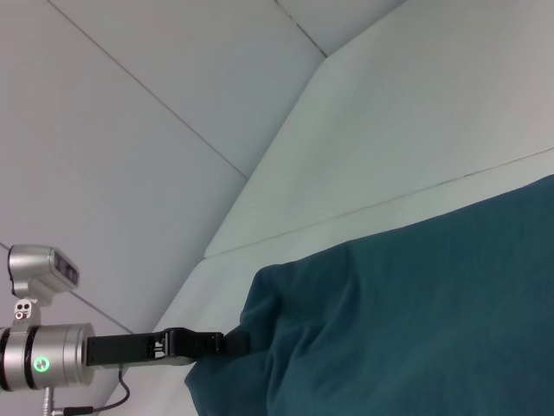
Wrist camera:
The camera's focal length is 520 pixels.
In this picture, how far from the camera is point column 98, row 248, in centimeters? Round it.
Roughly 93 cm.
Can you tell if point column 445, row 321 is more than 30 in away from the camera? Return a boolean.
false
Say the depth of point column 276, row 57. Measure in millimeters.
1207 mm from the camera.
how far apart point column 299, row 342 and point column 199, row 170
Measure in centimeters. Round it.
The distance is about 62 cm.
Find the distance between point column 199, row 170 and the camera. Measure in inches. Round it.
Roughly 42 in.
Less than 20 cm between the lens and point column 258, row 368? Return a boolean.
false
